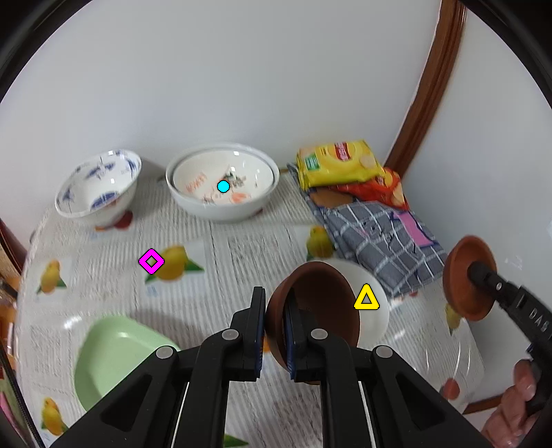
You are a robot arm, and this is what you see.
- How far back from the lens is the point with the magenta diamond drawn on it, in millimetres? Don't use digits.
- Two hundred seventy-six millimetres.
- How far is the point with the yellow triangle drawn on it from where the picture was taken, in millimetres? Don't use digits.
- Two hundred sixty-three millimetres.
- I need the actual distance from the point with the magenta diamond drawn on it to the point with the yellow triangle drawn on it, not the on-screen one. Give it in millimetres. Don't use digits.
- Three hundred eleven millimetres.
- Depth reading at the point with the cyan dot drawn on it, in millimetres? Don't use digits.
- Three hundred ninety-four millimetres.
